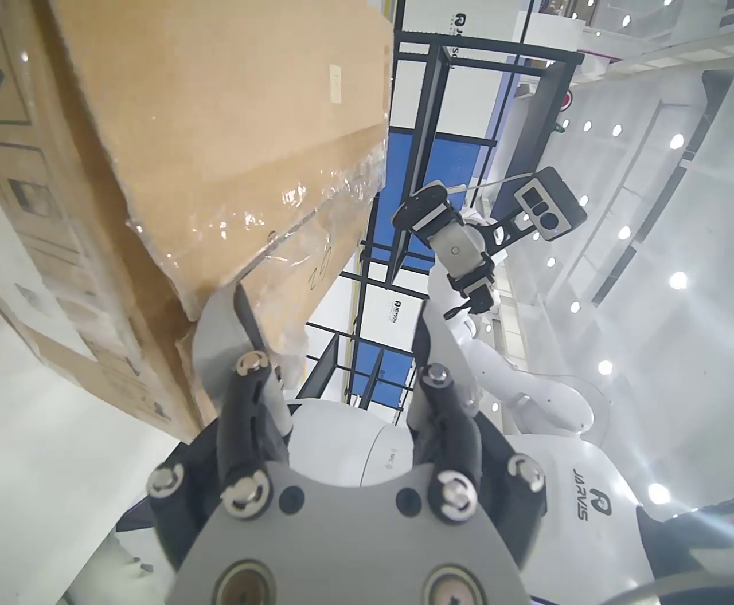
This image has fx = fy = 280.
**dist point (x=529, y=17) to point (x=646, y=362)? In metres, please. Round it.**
Around 3.9 metres.

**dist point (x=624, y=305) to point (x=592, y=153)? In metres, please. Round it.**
Around 2.7 metres.

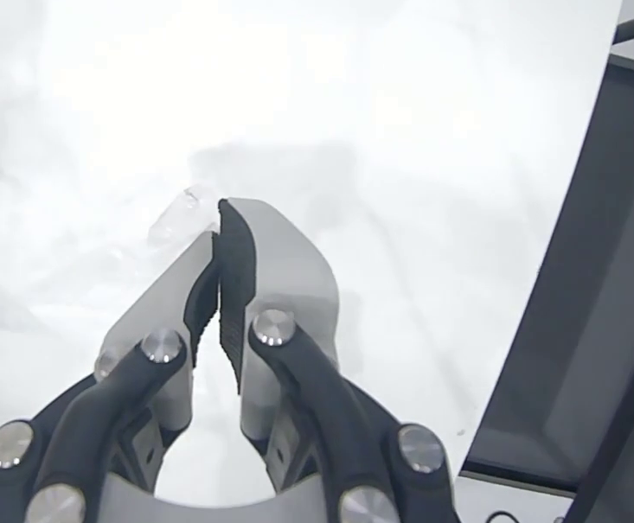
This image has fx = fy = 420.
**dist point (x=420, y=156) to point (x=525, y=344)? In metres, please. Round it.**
Around 0.8 metres.

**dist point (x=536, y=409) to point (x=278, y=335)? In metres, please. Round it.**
Around 1.0 metres.

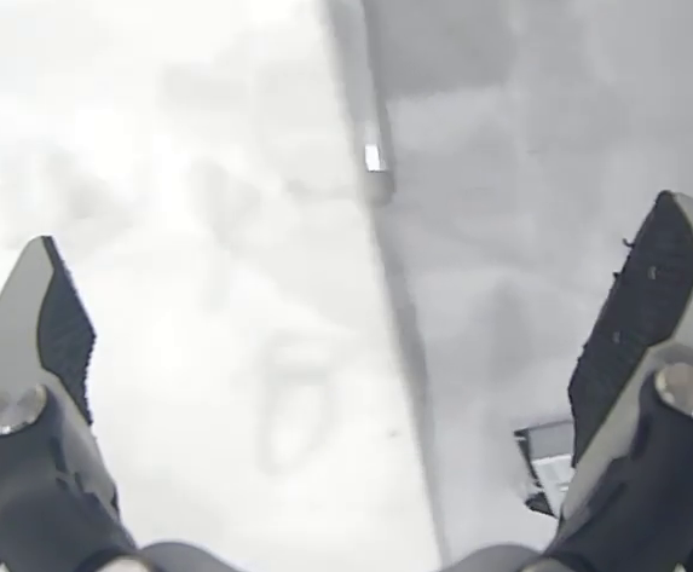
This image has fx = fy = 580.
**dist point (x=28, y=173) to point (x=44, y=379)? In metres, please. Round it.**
Around 0.1 metres.

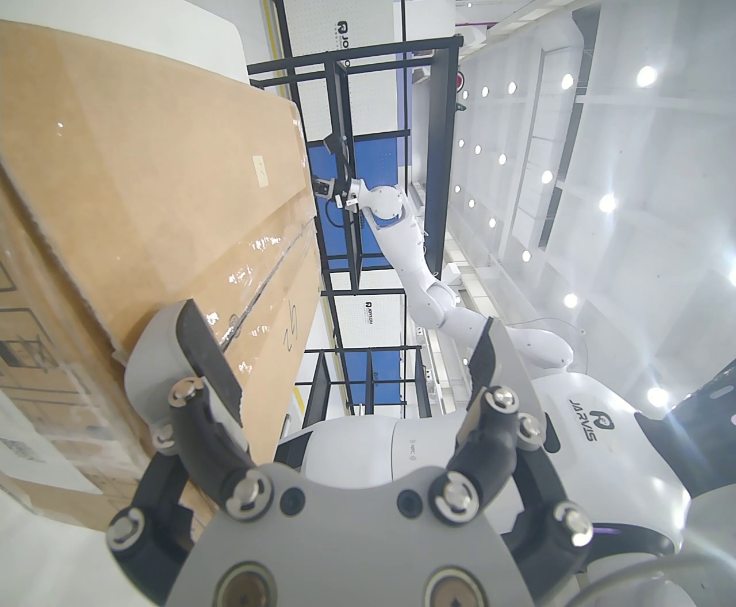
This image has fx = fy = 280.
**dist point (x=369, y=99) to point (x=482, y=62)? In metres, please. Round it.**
Around 4.2 metres.

